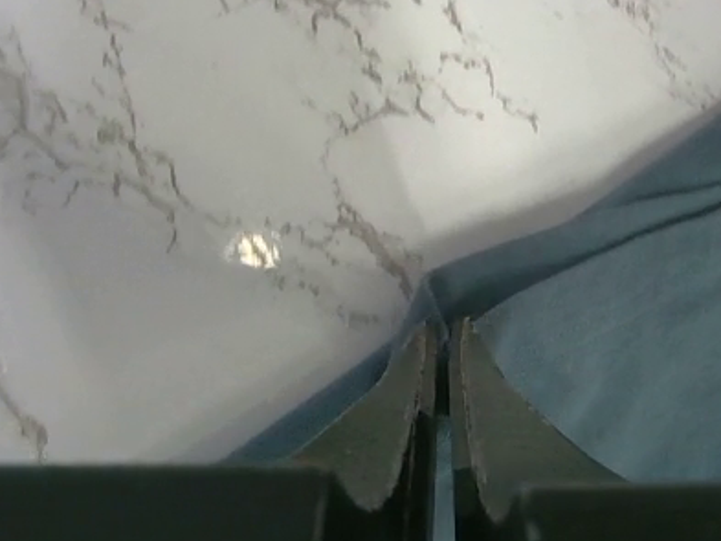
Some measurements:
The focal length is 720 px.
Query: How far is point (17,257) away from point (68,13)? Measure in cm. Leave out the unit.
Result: 4.5
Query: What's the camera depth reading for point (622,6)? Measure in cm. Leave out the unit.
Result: 18.2
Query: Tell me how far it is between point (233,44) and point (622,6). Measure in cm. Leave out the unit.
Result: 10.5
